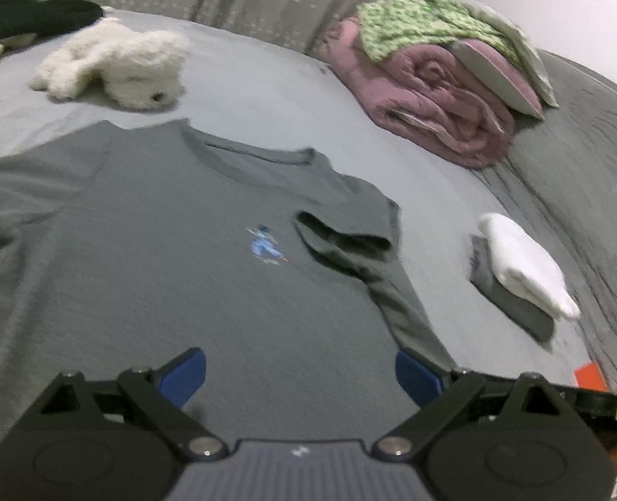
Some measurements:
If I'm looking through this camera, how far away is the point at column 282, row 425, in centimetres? 18.3
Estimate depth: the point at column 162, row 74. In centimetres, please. 36.1
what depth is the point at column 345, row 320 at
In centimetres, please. 27.0
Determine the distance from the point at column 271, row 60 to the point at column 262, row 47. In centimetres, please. 18.7
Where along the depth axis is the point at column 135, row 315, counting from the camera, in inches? 7.4
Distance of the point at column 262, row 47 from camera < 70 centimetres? no
